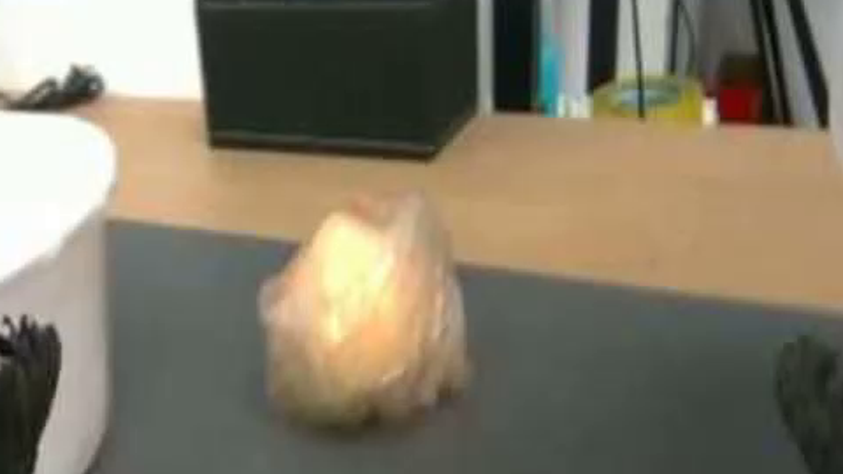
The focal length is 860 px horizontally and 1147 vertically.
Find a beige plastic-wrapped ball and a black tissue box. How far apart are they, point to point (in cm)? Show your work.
Beige plastic-wrapped ball: at (360, 315), depth ≈ 34.6 cm
Black tissue box: at (338, 69), depth ≈ 65.2 cm
Difference across the image ≈ 15.0 cm
Depth difference = 65.2 − 34.6 = 30.6 cm
Distance = √(difference across the image² + depth difference²) = √(15.0² + 30.6²) = 34.1 cm
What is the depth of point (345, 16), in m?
0.636
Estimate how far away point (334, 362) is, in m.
0.350
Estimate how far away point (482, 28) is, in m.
0.876
